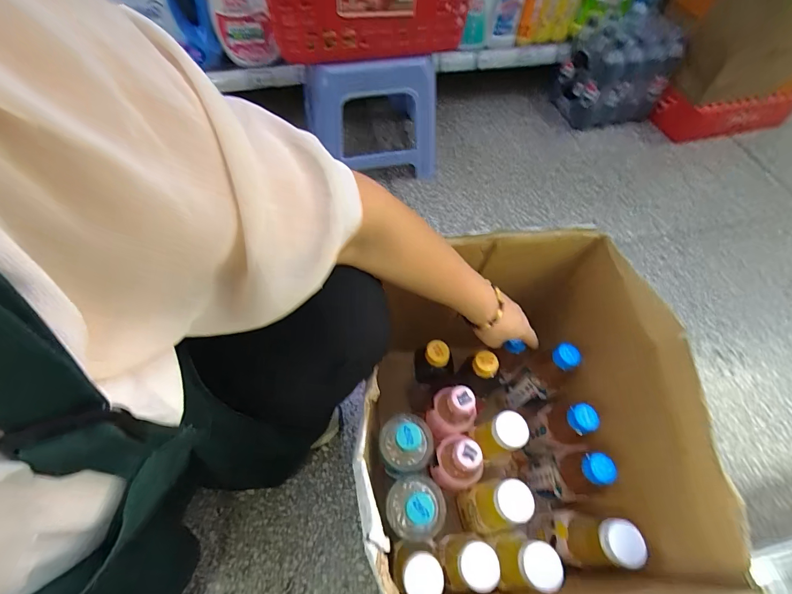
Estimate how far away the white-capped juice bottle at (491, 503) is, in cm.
45.7
